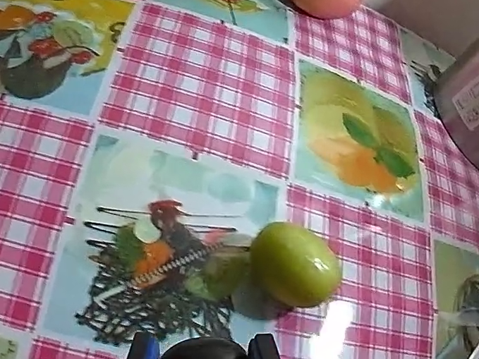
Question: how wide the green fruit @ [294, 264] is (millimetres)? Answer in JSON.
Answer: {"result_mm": 49}

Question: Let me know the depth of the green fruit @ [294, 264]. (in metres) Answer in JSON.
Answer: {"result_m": 0.207}

